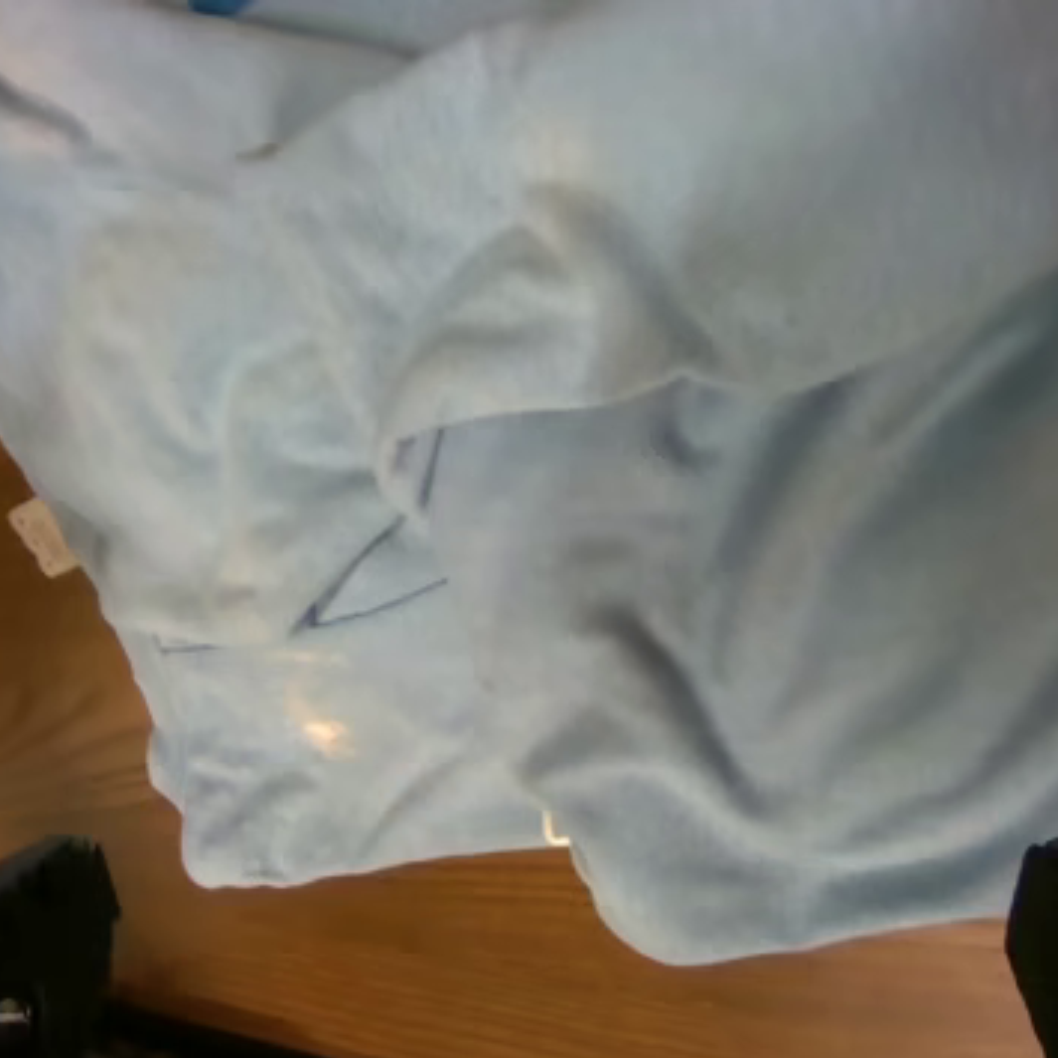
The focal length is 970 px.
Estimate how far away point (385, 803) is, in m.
0.314
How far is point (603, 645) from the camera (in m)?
0.203
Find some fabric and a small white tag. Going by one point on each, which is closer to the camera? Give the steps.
Fabric: pixel (618, 377), depth ≈ 18.2 cm
Small white tag: pixel (37, 526), depth ≈ 33.2 cm
Compare the depths: 18.2 < 33.2
Closer: fabric
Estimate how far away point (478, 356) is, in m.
0.194
